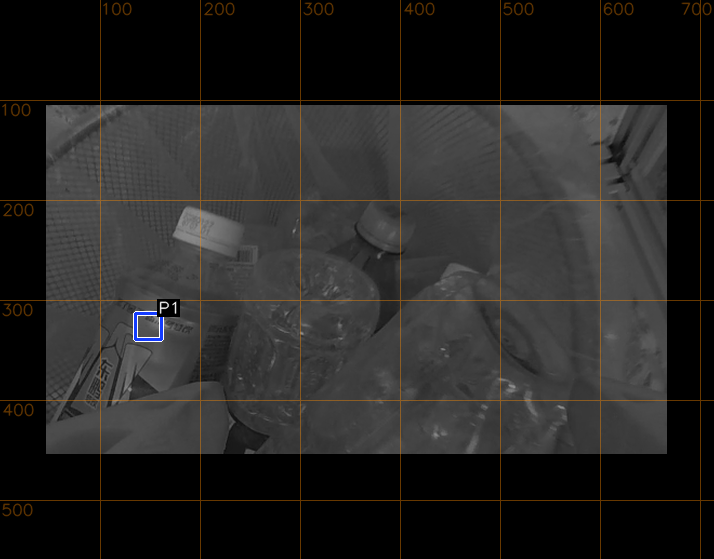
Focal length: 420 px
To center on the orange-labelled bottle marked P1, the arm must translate left.
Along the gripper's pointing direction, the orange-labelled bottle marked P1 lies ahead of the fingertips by 74mm.
